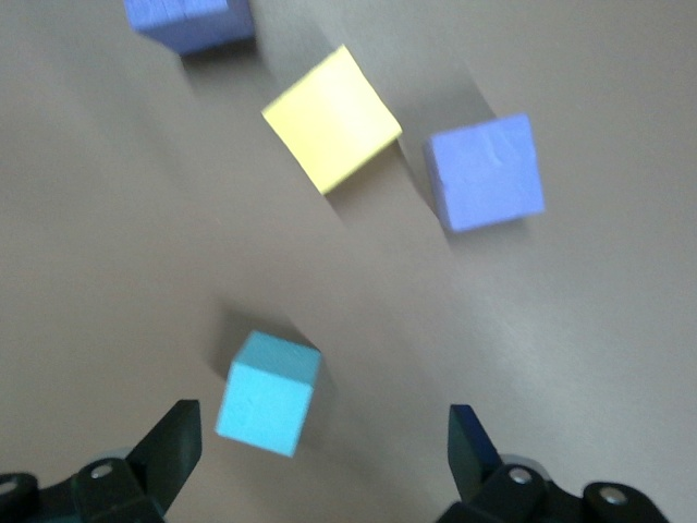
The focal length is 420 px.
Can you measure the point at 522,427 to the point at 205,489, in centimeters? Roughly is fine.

30 cm

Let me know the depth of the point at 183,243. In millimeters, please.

339 mm

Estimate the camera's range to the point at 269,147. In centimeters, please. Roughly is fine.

32 cm

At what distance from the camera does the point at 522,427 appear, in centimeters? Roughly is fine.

36 cm

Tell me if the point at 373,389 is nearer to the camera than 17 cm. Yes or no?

No

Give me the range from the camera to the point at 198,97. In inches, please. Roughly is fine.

12 in

